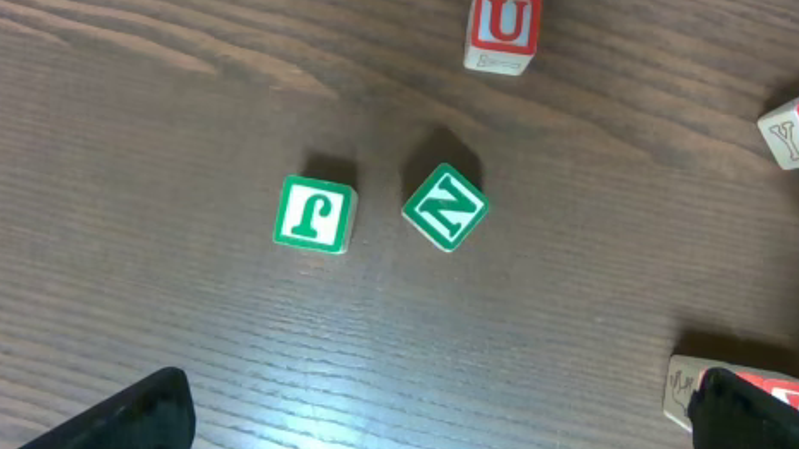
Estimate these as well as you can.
The side-to-side move that centers the gripper on the cube at pixel (318,209) is 51 mm left.
Lining my fingers up with the block at pixel (504,14) takes a sideways move of 31 mm right.
To be level with the block at pixel (504,14), the gripper must still advance 194 mm.
Along the camera's viewing axis, the cube at pixel (318,209) is 241 mm out.
